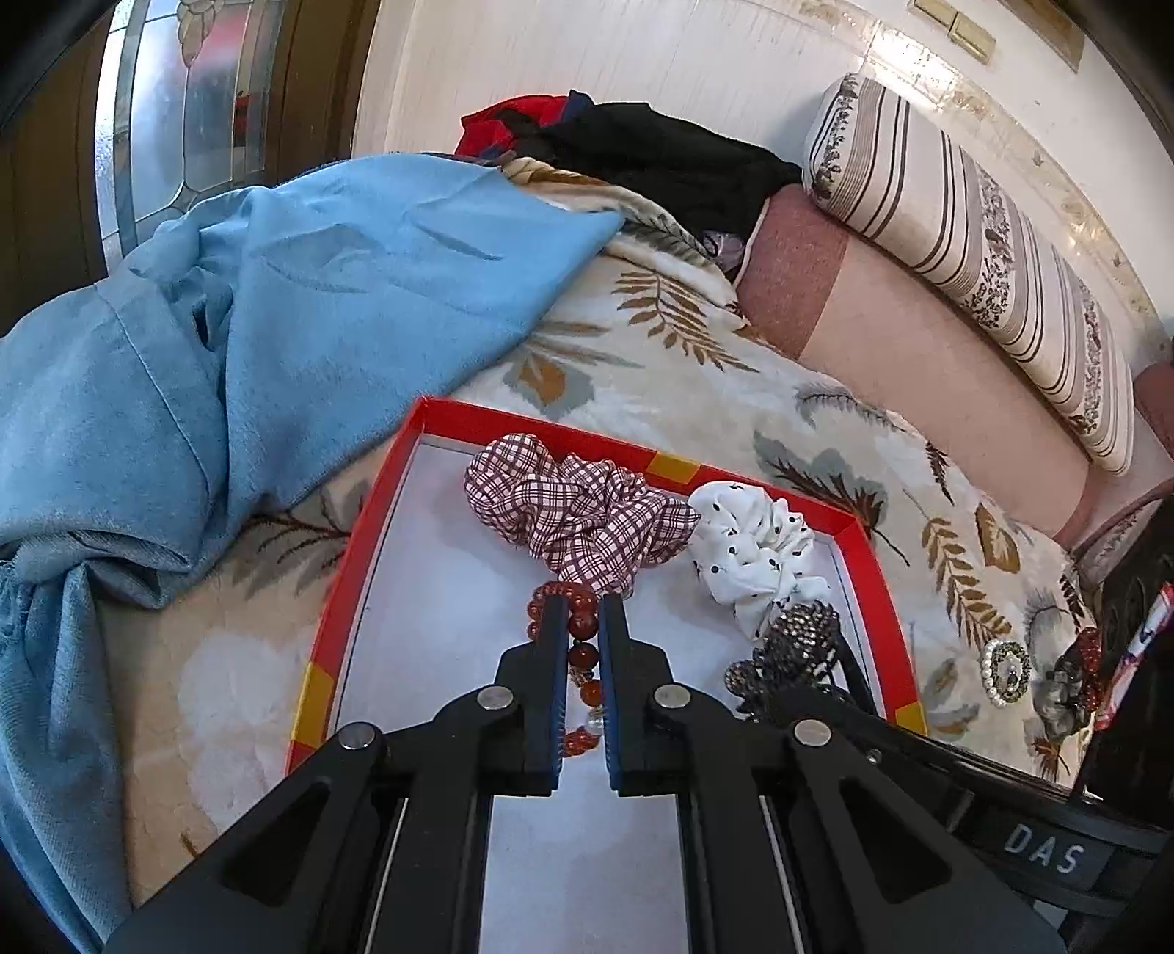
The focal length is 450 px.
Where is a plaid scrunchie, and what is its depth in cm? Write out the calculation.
Pixel: (580, 514)
Edge pixels: (473, 459), (663, 563)
Size in the image = sqrt((663 - 473)^2 + (563 - 459)^2) = 217 px
True size: about 8.7 cm
Depth = focal length * true size / size in the image = 450 * 8.7 / 217 = 18.0 cm
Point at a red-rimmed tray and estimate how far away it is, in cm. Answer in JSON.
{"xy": [345, 580], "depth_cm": 13.4}
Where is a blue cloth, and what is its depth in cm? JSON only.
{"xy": [257, 330], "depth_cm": 17.6}
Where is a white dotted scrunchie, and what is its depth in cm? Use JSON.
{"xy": [756, 551], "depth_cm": 18.9}
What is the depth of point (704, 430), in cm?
29.7
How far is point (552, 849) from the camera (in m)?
0.114
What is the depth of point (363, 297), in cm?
24.9
